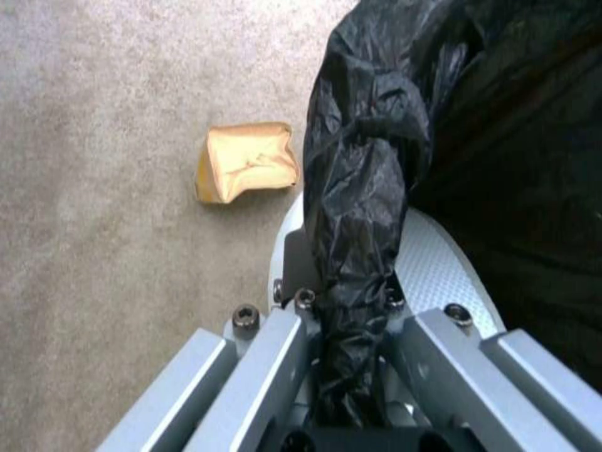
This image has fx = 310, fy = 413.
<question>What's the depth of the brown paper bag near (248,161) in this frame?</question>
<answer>46.6 centimetres</answer>
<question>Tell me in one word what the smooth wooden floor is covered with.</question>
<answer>Carpet</answer>
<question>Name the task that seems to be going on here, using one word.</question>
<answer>Cleanup</answer>
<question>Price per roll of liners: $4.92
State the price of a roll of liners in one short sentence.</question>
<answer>A roll of liners costs $4.92.</answer>
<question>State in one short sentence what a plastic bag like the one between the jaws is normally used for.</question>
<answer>It is normally used for holding trash.</answer>
